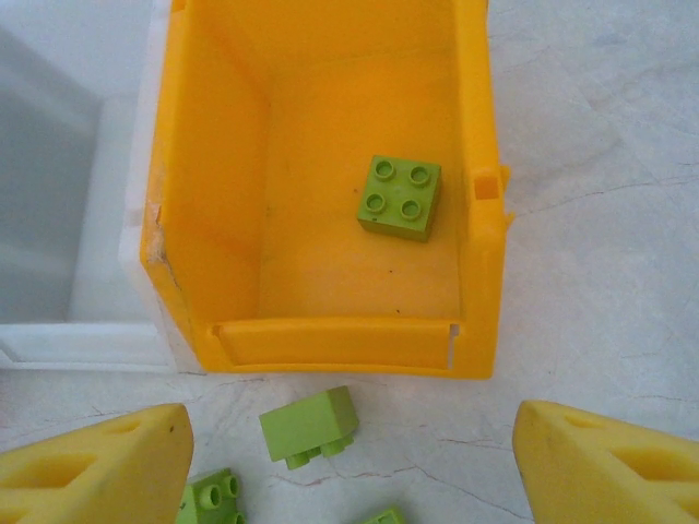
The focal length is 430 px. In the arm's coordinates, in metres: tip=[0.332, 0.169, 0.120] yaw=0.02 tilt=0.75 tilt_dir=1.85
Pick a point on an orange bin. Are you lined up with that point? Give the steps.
Orange bin: at (285, 93)
Where the gripper would land if lowered straight down: (406, 401)
Gap right in the picture: about -0.058 m
Gap up in the picture: about 0.164 m
Picture right, in the arm's axes = (cos(yaw), sin(yaw)) = (cos(0.02), sin(0.02)) = (1.000, 0.020)
Picture up, in the arm's axes = (-sin(yaw), cos(yaw)) = (-0.020, 1.000)
Move = gap right * picture right + gap up * picture up = -0.058 * (1.000, 0.020) + 0.164 * (-0.020, 1.000) = (-0.061, 0.163) m
Goal = tip + move = (0.332, 0.169) + (-0.061, 0.163) = (0.271, 0.332) m
Distance to move = sqrt((-0.061)^2 + 0.163^2) = 0.174 m
Lined up (within 0.02 m)? 0.174 >= 0.02, so no
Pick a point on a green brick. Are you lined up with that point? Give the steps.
Green brick: at (401, 190)
Where the gripper would land if lowered straight down: (406, 401)
Gap right in the picture: about 0.005 m
Gap up in the picture: about 0.091 m
Picture right, in the arm's axes = (cos(yaw), sin(yaw)) = (cos(0.02), sin(0.02)) = (1.000, 0.020)
Picture up, in the arm's axes = (-sin(yaw), cos(yaw)) = (-0.020, 1.000)
Move = gap right * picture right + gap up * picture up = 0.005 * (1.000, 0.020) + 0.091 * (-0.020, 1.000) = (0.003, 0.091) m
Goal = tip + move = (0.332, 0.169) + (0.003, 0.091) = (0.335, 0.260) m
Distance to move = sqrt(0.003^2 + 0.091^2) = 0.091 m
Lined up (within 0.02 m)? 0.091 >= 0.02, so no
